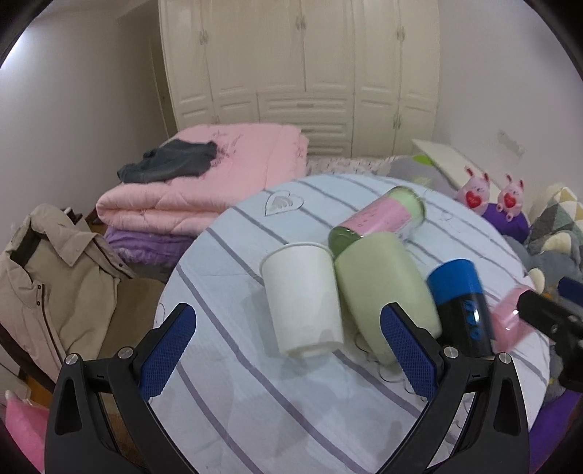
**Question:** The round bench @ (255, 401) is how far from the camera, in cm? Say it as you would aloud.
**Answer:** fifteen centimetres

**Question:** Camera distance of point (289, 401), in cm? Say it as you would aloud.
**Answer:** fifteen centimetres

**Question:** So which is further, point (281, 358) or point (398, 319)?
**Answer:** point (281, 358)

**Question:** the depth at point (362, 82), in cm? Say it as you would aloud.
**Answer:** one hundred forty-one centimetres

